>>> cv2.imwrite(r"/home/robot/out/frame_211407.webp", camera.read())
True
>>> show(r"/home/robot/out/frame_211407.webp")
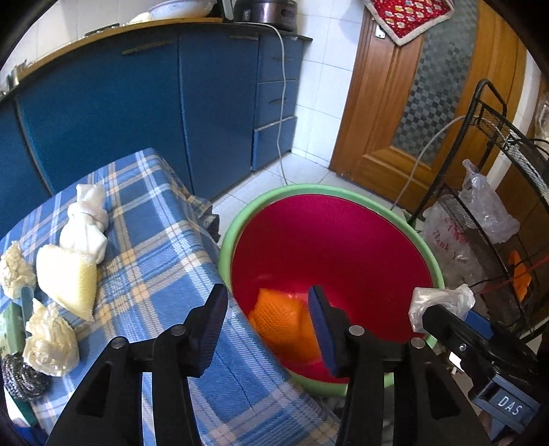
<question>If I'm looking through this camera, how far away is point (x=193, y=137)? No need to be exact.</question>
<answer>26 inches</answer>
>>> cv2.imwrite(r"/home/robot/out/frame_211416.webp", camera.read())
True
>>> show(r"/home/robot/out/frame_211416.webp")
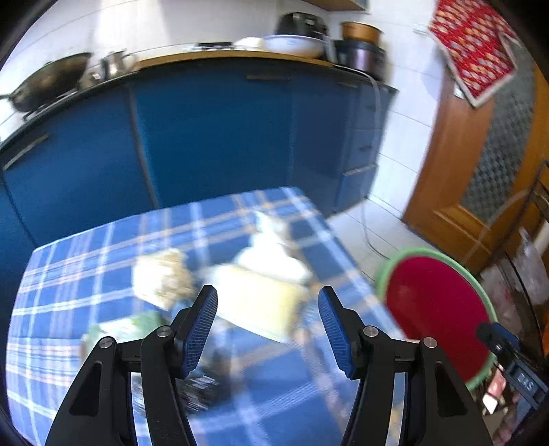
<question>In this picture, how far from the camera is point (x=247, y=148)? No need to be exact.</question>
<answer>23 inches</answer>
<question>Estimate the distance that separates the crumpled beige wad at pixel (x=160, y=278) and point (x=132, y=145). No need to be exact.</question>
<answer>15 inches</answer>
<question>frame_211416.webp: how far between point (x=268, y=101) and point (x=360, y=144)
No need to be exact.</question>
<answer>25 inches</answer>
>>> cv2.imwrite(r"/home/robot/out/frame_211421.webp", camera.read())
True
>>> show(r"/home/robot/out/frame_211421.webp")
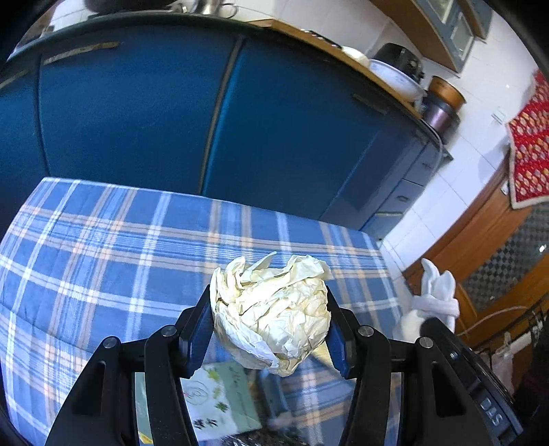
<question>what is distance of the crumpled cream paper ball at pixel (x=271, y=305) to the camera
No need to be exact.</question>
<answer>3 inches</answer>
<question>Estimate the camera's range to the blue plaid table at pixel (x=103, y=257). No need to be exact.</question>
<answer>6 inches</answer>
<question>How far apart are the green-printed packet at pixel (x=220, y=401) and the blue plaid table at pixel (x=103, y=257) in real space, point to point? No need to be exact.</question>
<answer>7 inches</answer>
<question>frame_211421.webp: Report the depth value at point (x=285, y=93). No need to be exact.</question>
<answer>14 inches</answer>
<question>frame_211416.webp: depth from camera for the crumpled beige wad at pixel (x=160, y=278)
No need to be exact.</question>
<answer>6 inches</answer>
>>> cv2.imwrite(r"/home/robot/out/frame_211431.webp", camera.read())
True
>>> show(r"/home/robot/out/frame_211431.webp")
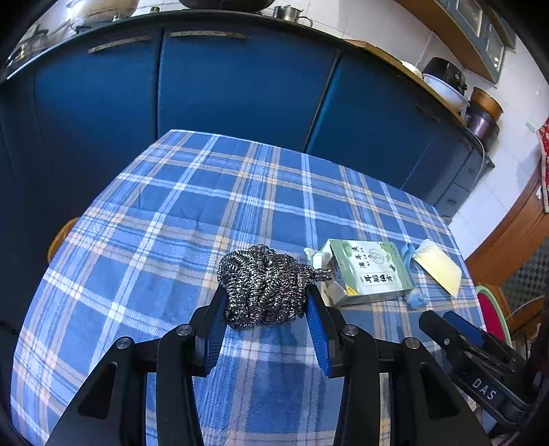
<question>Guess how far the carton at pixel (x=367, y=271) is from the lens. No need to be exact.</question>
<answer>6 inches</answer>
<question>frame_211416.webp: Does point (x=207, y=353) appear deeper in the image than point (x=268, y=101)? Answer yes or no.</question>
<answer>no</answer>
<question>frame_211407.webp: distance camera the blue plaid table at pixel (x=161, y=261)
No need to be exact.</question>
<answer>6 inches</answer>
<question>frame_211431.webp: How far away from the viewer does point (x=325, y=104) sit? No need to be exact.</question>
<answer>17 inches</answer>
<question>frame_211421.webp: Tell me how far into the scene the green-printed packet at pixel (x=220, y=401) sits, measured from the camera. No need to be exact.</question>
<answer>4 inches</answer>
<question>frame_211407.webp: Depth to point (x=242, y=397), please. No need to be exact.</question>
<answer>4 inches</answer>
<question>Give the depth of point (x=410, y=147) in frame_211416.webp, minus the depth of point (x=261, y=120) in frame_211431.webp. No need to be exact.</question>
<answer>20 inches</answer>
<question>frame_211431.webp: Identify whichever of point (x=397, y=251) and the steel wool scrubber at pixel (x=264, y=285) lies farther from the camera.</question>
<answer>point (x=397, y=251)</answer>
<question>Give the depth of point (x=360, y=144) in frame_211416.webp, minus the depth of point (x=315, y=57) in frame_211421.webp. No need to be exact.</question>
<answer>25 inches</answer>
